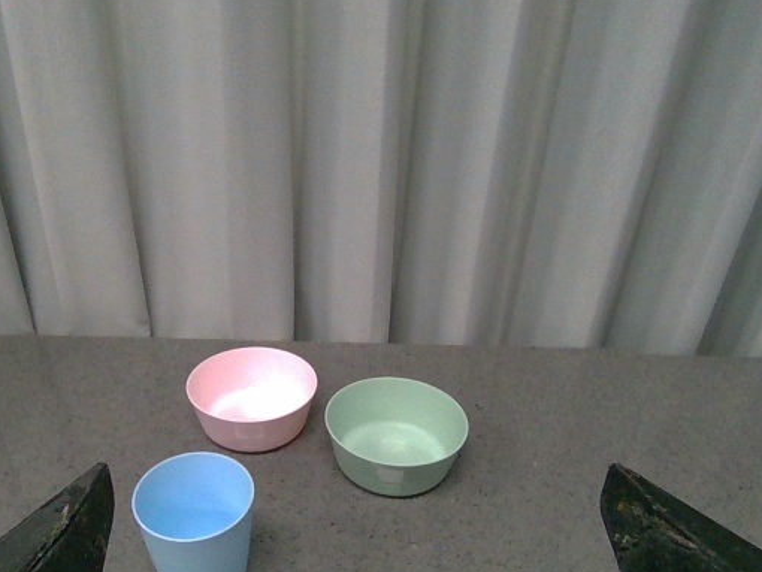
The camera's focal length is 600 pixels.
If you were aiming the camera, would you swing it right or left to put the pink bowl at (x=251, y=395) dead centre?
left
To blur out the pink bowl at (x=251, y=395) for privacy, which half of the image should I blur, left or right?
left
